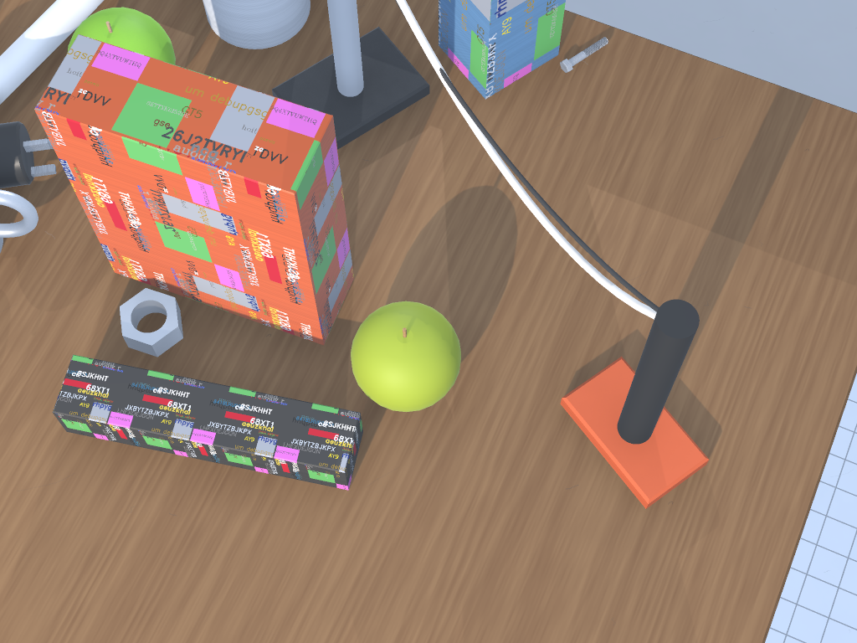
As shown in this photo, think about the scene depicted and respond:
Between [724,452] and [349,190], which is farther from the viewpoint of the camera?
[349,190]

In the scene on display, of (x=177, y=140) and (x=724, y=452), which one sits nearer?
(x=177, y=140)

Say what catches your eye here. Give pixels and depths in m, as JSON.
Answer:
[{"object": "box", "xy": [210, 421], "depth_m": 0.864}]

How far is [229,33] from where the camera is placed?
102.0 centimetres

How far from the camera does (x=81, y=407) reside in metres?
0.87

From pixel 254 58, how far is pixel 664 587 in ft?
1.65

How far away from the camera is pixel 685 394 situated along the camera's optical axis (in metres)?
0.91

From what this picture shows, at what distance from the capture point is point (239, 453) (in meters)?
0.86

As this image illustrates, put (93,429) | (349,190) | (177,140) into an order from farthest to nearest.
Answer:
(349,190) → (93,429) → (177,140)

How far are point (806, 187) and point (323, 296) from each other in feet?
1.21

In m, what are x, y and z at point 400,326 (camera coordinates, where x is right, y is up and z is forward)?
(-0.018, -0.003, 0.860)

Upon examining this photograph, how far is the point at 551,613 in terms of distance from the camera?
850 mm

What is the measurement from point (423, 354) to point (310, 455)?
0.319ft

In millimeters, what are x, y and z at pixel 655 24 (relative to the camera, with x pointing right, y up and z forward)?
(269, 352, 1579)

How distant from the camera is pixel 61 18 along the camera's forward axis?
1016 mm

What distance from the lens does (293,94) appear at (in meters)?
1.00

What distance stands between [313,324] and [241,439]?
0.311 feet

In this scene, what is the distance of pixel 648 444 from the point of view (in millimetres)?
881
